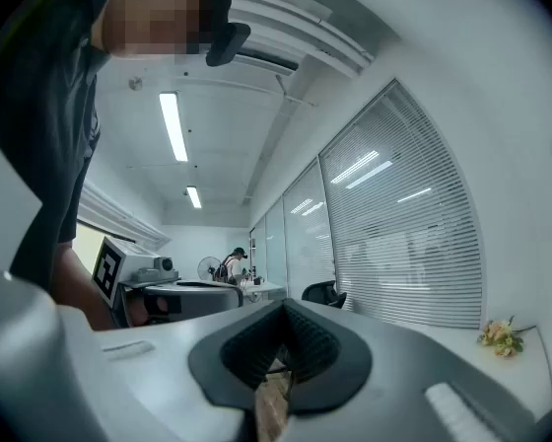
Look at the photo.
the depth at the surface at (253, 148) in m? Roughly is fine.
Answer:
3.1 m
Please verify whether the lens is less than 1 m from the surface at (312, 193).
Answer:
No
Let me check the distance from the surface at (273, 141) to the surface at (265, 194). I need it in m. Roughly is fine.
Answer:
1.3 m
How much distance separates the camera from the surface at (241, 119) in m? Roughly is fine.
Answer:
2.4 m
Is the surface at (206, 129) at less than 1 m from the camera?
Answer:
No
